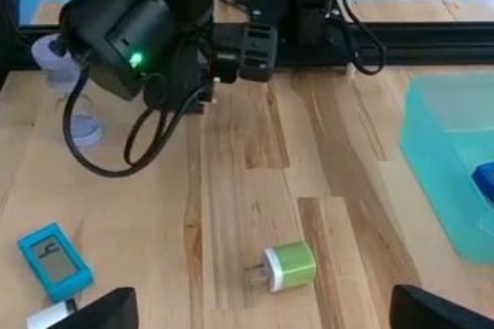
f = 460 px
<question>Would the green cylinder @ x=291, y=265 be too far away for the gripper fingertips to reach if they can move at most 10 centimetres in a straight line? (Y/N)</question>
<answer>Y.</answer>
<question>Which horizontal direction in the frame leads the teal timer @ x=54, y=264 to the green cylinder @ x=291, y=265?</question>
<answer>Right.</answer>
